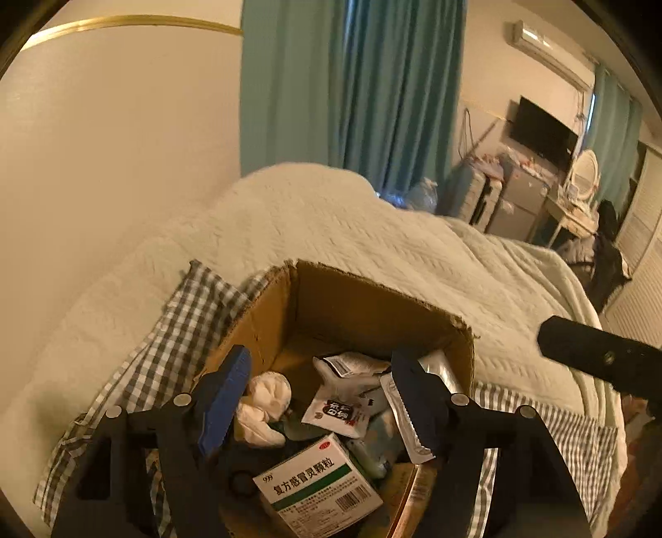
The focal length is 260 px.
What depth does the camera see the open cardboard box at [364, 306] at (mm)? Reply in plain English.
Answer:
The range from the camera to the open cardboard box at [364, 306] is 306 millimeters.
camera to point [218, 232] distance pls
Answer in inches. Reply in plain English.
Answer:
The camera sees point [218, 232] at a depth of 16.1 inches.
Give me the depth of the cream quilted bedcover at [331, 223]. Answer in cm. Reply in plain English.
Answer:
The camera is separated from the cream quilted bedcover at [331, 223] by 53.3 centimeters.
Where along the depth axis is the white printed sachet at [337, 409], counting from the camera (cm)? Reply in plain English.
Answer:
Looking through the camera, the white printed sachet at [337, 409] is about 22.8 centimeters away.
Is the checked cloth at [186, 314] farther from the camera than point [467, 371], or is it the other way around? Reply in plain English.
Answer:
Measured from the camera, the farther of the checked cloth at [186, 314] and point [467, 371] is the checked cloth at [186, 314].
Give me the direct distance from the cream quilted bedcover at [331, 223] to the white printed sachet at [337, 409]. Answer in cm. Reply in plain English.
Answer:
The straight-line distance between the cream quilted bedcover at [331, 223] and the white printed sachet at [337, 409] is 39.4 centimeters.
